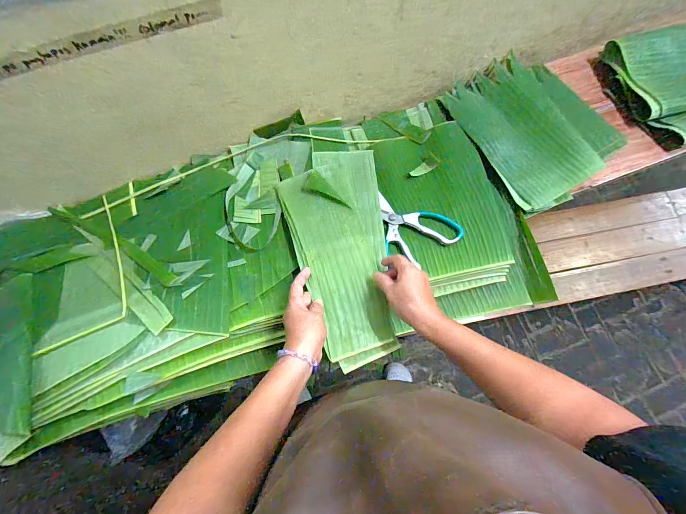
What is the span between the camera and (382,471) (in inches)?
7.50

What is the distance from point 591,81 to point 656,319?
1.168 m

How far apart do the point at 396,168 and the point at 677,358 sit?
1.518 metres

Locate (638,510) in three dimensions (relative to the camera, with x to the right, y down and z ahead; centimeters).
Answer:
(16.5, 14.1, 17.9)

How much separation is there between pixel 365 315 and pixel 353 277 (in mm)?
66

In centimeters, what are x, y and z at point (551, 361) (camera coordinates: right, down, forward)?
(85.7, 43.2, 132.3)

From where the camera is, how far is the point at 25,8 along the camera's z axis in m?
0.334

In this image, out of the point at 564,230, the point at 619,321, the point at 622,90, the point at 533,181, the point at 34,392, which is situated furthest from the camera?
the point at 619,321

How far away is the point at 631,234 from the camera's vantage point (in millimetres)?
954

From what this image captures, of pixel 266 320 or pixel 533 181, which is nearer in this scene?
pixel 266 320

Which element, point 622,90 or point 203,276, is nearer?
point 203,276

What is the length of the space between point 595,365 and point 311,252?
1.372m

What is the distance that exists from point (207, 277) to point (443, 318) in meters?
0.374

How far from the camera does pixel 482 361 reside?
388 mm

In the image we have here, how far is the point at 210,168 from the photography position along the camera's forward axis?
609 mm

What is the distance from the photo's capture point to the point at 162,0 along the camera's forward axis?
374 mm

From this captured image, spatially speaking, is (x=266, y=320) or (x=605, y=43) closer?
(x=266, y=320)

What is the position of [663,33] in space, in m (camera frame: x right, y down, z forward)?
(0.670, -0.468, 0.672)

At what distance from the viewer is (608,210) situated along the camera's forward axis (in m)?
1.013

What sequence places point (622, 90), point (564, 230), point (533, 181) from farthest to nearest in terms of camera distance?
point (564, 230), point (622, 90), point (533, 181)

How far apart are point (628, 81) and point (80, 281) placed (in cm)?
113.2

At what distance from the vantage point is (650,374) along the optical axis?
124.9 cm

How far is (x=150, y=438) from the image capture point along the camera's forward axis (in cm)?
62.6
